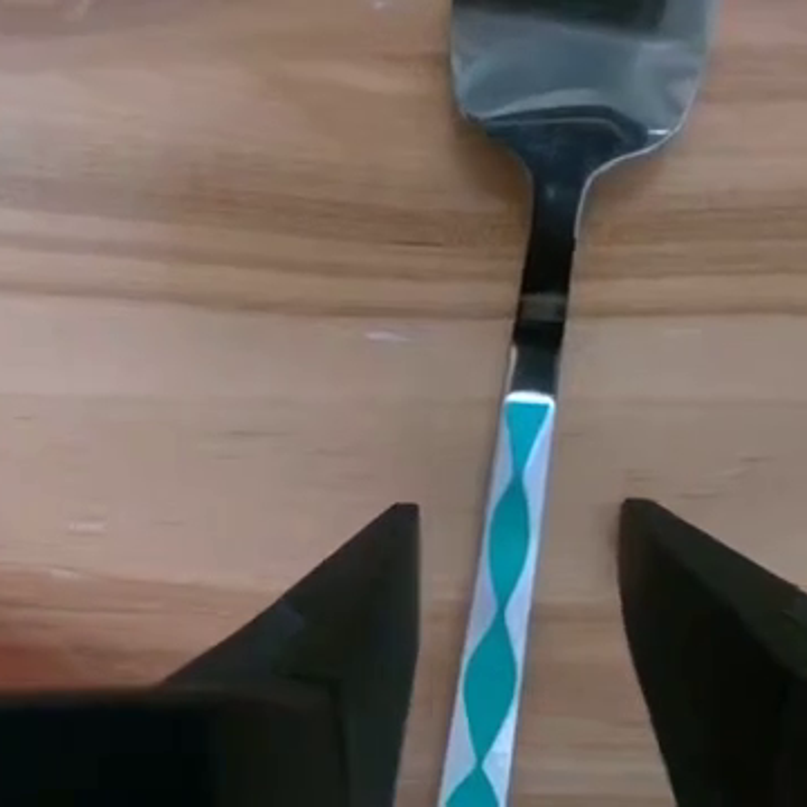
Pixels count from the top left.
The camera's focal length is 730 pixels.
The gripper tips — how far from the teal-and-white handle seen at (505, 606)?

About 1.5 cm

